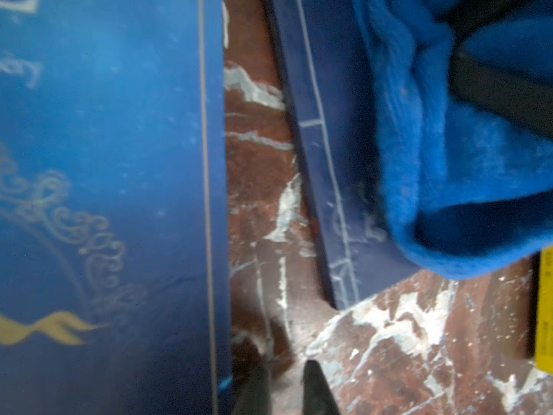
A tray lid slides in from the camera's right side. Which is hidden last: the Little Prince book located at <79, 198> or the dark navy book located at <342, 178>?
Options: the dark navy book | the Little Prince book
the Little Prince book
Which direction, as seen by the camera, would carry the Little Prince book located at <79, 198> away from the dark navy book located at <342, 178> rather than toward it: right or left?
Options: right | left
left
